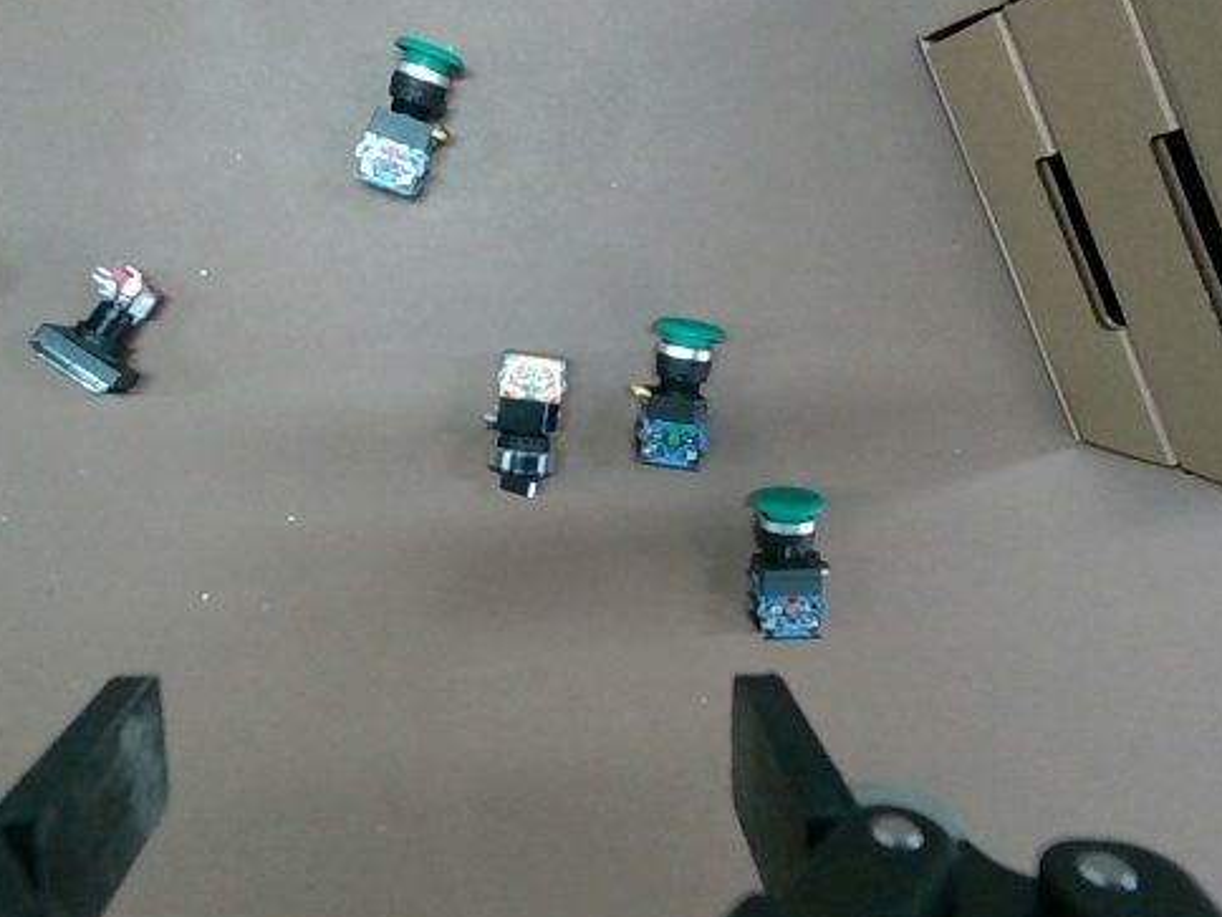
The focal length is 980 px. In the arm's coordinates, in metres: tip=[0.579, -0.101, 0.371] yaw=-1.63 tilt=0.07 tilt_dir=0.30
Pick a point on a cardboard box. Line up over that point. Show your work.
Cardboard box: pixel (1132, 97)
Where the gripper would land: (503, 427)
Offset right in the picture ≈ 0.252 m
Offset up in the picture ≈ 0.144 m
Picture right, in the arm's axes = (cos(yaw), sin(yaw)) = (cos(-1.63), sin(-1.63)) = (-0.059, -0.998)
Picture up, in the arm's axes = (-sin(yaw), cos(yaw)) = (0.998, -0.059)
Move = offset right × picture right + offset up × picture up = 0.252 × (-0.059, -0.998) + 0.144 × (0.998, -0.059) = (0.129, -0.260) m
Target = tip + move = (0.579, -0.101) + (0.129, -0.260) = (0.708, -0.361) m
Length of the move = √(0.129² + (-0.260)²) = 0.290 m
Already lined up (within 0.02 m)? 0.290 ≥ 0.02, so no
